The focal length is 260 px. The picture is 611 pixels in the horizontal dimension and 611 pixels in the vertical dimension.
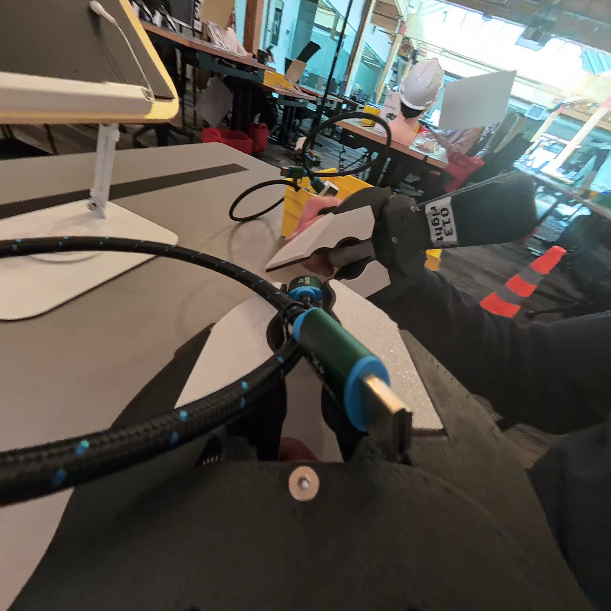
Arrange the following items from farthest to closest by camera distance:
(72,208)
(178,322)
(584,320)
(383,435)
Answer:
1. (72,208)
2. (584,320)
3. (178,322)
4. (383,435)

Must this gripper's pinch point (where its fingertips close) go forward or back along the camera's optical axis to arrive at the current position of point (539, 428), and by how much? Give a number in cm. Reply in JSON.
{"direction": "forward", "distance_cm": 19.2}

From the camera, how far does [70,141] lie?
207.7 cm

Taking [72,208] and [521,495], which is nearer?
[521,495]

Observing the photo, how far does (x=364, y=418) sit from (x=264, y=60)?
327.1 cm

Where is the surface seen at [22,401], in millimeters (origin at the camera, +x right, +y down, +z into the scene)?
(-221, 75, 200)

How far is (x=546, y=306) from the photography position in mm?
2310

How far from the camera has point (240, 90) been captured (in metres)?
2.750

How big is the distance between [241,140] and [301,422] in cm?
297.1

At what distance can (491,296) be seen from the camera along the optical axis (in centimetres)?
127.8

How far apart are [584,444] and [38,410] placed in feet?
1.472

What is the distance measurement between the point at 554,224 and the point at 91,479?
234.90 inches

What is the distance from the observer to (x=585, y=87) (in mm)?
4388

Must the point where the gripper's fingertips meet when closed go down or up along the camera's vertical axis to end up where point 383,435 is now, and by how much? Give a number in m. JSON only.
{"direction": "down", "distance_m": 0.039}

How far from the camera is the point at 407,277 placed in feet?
0.765

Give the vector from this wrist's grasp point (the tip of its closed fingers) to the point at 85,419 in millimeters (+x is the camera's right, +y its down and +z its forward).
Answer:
(-174, 101, 60)

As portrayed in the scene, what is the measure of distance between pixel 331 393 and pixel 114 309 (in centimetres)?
30.3

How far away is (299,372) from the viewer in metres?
0.288

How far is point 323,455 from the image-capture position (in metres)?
0.232

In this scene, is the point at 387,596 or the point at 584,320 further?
the point at 584,320

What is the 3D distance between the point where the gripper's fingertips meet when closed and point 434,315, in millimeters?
249

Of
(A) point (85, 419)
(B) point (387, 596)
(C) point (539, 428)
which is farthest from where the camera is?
(C) point (539, 428)

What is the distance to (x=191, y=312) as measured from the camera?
30.7 centimetres

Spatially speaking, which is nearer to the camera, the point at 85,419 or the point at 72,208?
the point at 85,419

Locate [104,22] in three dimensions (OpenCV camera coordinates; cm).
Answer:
(-21.3, -29.9, 27.1)

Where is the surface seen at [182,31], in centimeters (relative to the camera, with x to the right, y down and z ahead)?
(-119.8, -267.8, 250.4)

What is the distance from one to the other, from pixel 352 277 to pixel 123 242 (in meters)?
0.147
